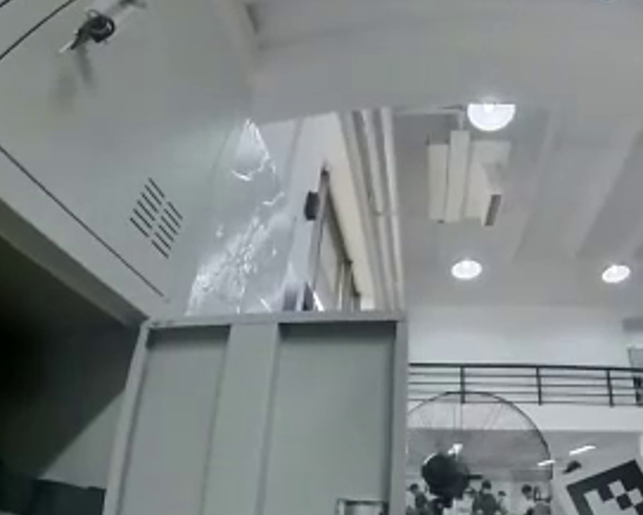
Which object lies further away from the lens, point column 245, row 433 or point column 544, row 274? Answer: point column 544, row 274
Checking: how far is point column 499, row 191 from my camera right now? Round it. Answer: around 16 feet
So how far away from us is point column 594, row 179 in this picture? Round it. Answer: around 14 feet
